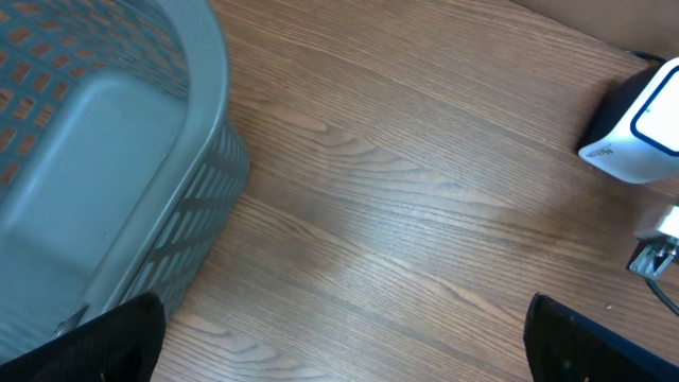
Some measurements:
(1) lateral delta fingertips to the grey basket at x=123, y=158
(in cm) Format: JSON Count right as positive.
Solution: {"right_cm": -27.7}
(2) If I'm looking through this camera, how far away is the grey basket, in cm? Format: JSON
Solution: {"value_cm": 43.1}
